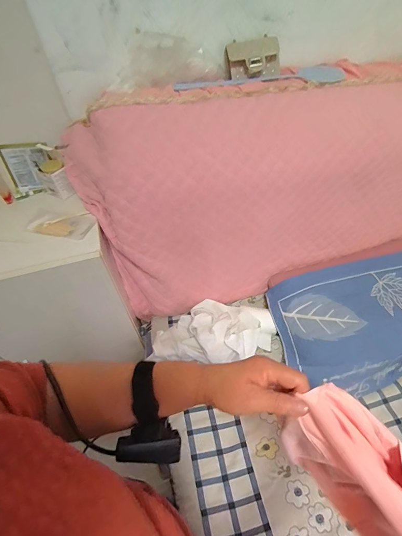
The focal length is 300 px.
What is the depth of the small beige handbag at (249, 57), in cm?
78.7
